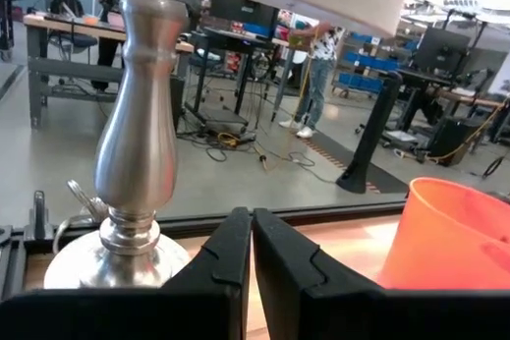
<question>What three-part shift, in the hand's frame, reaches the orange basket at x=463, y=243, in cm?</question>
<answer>right: 22.2 cm, down: 11.9 cm, forward: 16.6 cm</answer>
